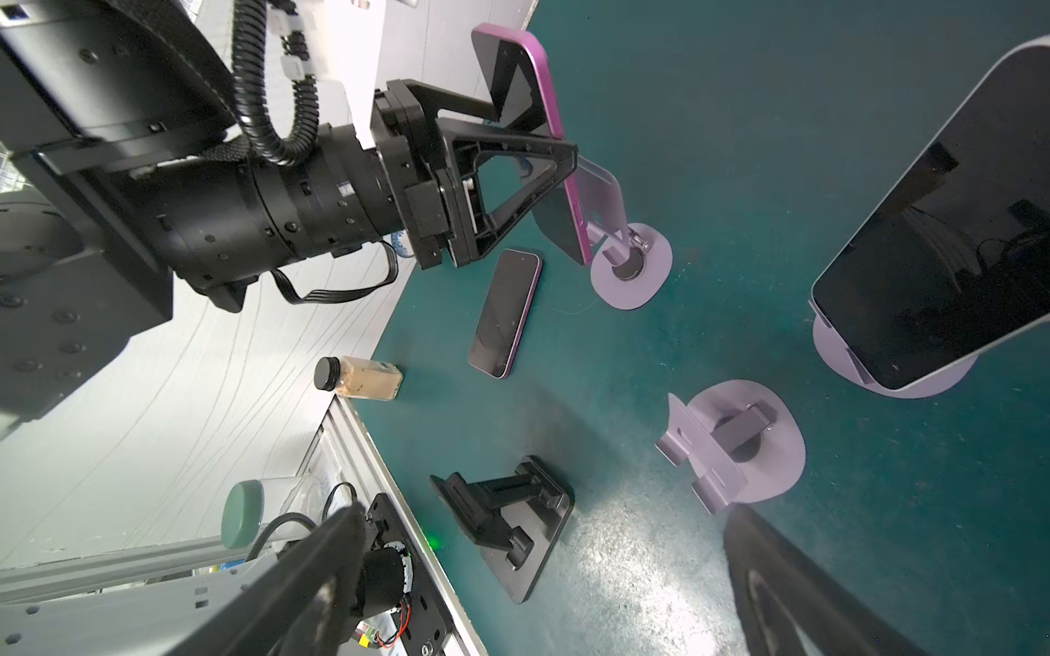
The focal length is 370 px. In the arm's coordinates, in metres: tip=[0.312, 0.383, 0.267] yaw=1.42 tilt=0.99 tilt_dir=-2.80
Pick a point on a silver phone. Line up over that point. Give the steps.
Silver phone: at (937, 256)
Going straight down, the gripper lands at: (727, 491)
Offset right in the image ≈ 0.120 m
Offset up in the image ≈ 0.096 m
Image right, in the arm's axes = (cos(yaw), sin(yaw)) = (cos(1.42), sin(1.42)) = (0.150, 0.989)
Image up, in the arm's axes = (-sin(yaw), cos(yaw)) = (-0.989, 0.150)
Move = offset right · image right + offset up · image up = 0.120 · (0.150, 0.989) + 0.096 · (-0.989, 0.150) = (-0.077, 0.133) m
Target = tip + move = (0.312, 0.383) + (-0.077, 0.133) = (0.235, 0.516) m
Length of the move = √((-0.077)² + 0.133²) = 0.154 m
Lined up before the move (within 0.02 m)? 0.154 ≥ 0.02, so no
